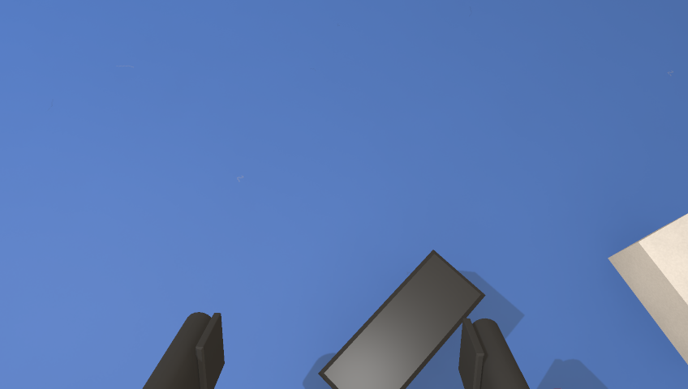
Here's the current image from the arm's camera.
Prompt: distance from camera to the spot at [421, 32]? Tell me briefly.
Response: 24.7 centimeters from the camera.

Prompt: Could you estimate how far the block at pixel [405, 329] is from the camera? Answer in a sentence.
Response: It's about 16.6 centimeters away.

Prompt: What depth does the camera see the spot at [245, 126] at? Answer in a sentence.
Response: It's 22.8 centimeters away.

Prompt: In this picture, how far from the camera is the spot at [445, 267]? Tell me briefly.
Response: 17.4 centimeters or so.

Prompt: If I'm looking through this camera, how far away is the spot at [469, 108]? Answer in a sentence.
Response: It's about 23.0 centimeters away.

